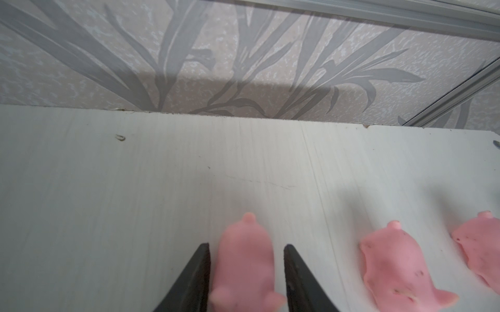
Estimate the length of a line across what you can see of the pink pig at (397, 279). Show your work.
Real span ≈ 3.4 cm
Opposite edges: (374, 297), (424, 259)
Span in the image = √((424 − 374)² + (297 − 259)²) = 63 px
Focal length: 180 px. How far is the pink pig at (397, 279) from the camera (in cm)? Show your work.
Distance from the camera = focal length × real span ÷ span in the image = 180 × 3.4 ÷ 63 = 9.7 cm
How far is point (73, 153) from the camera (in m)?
0.11
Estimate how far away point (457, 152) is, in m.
0.18
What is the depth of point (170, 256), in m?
0.10
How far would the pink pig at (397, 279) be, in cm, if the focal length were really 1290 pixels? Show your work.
Distance from the camera = focal length × real span ÷ span in the image = 1290 × 3.4 ÷ 63 = 69.6 cm
